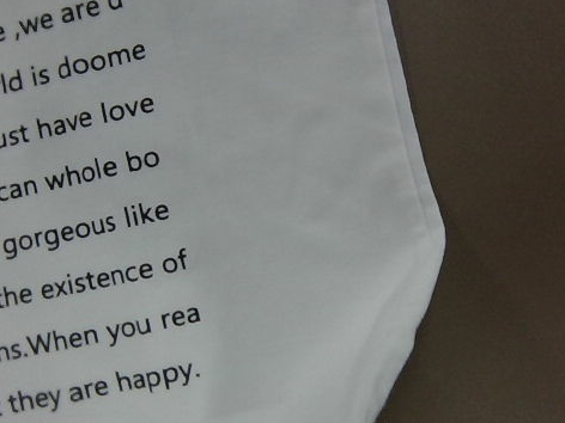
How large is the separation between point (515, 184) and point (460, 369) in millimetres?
77

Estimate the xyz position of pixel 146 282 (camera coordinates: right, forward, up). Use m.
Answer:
(-0.057, 0.233, -0.030)

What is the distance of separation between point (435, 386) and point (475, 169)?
88 mm

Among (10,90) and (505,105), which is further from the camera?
(10,90)

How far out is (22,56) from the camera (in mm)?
240

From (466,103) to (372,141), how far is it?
4.0 centimetres

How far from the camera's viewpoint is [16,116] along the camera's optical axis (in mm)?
240

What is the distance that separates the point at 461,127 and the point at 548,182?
0.040m

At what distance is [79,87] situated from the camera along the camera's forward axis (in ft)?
0.775

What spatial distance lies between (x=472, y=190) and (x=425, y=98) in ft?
0.135

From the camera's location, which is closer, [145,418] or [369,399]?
[369,399]

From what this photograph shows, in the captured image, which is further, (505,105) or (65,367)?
(65,367)

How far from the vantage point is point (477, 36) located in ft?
0.707

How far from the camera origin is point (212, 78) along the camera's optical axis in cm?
22.9

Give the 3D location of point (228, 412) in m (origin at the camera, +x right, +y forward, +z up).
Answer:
(-0.022, 0.230, -0.084)

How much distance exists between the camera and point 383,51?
22.0cm

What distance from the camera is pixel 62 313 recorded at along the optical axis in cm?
23.8

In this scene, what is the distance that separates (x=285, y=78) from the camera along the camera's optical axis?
225 mm

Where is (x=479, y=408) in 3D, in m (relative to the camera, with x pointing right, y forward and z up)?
(0.078, 0.217, -0.078)

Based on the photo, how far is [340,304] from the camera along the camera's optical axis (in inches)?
8.78

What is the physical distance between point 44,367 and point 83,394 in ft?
0.067
